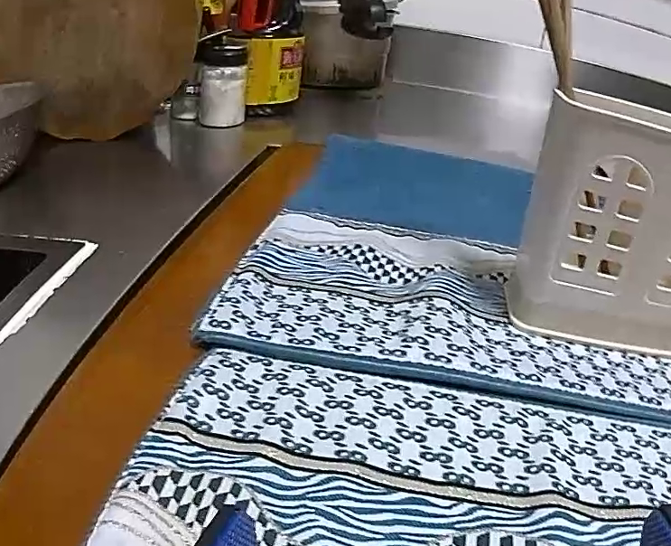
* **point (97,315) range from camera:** 35.1 cm
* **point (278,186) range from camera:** 52.4 cm
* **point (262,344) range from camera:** 29.9 cm
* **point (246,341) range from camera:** 30.0 cm
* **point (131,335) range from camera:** 32.0 cm
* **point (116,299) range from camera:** 36.9 cm
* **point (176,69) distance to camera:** 62.6 cm
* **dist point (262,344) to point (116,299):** 13.6 cm
